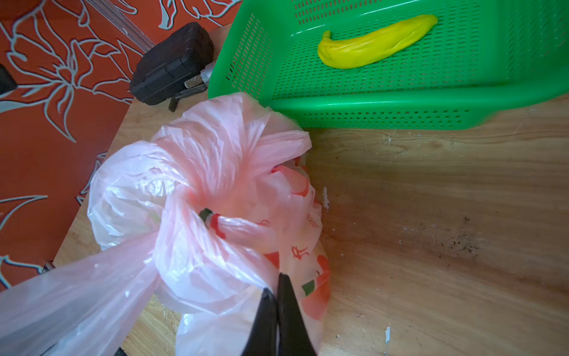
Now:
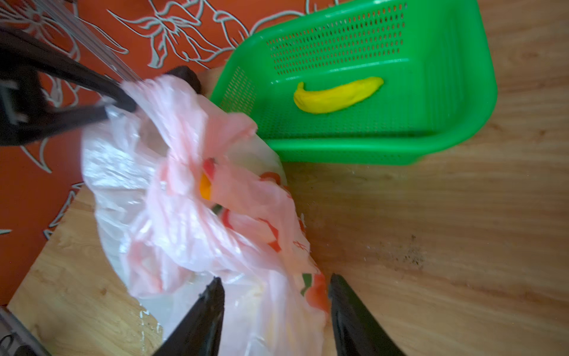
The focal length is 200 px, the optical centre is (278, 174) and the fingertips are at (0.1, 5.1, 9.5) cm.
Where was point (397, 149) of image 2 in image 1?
[452, 105]
